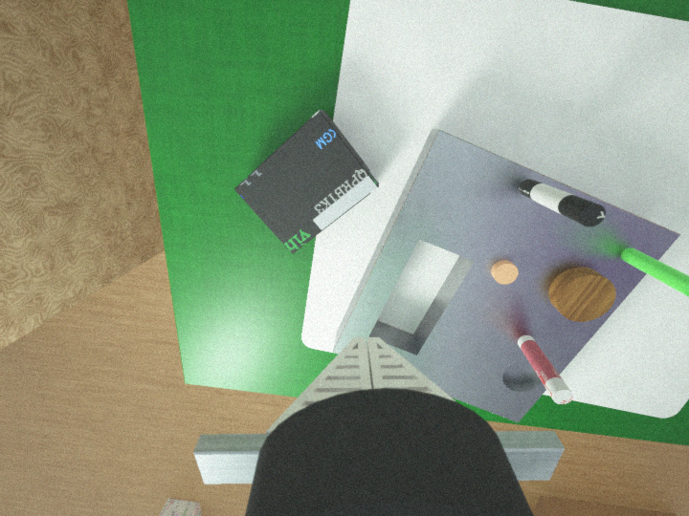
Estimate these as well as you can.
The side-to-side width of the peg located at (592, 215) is 1 cm.
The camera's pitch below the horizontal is 67 deg.
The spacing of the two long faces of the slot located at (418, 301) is 4 cm.
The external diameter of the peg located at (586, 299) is 4 cm.
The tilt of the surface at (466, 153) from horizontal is 0 deg.
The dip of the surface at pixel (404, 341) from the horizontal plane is 90 deg.
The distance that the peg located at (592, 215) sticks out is 7 cm.
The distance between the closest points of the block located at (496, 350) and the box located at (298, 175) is 2 cm.
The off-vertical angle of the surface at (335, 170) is 90 deg.
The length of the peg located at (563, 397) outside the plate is 6 cm.
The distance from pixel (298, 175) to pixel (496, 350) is 20 cm.
